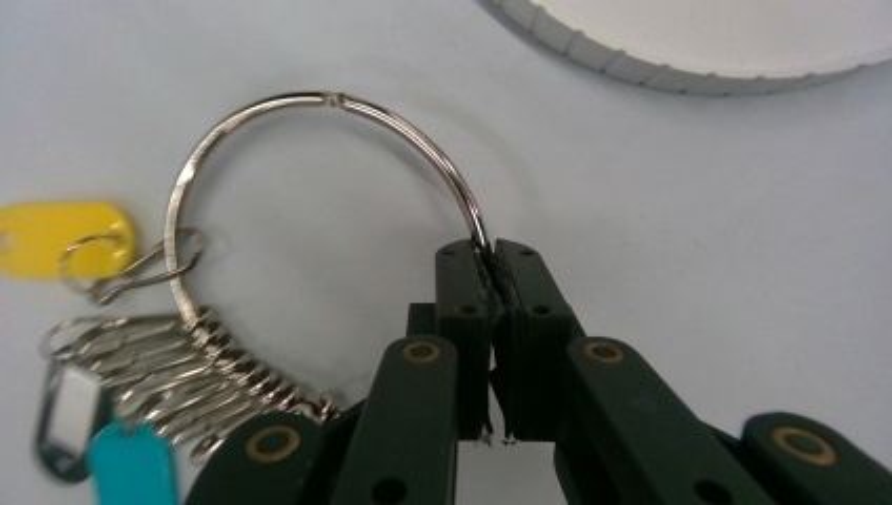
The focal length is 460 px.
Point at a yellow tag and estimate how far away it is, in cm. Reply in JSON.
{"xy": [47, 236], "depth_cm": 12.9}
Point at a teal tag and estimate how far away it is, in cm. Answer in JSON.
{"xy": [131, 466], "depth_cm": 13.6}
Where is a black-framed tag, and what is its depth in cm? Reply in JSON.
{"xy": [66, 413], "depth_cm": 14.0}
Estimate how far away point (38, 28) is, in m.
0.124
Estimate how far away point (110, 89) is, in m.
0.125
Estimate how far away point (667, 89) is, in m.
0.112
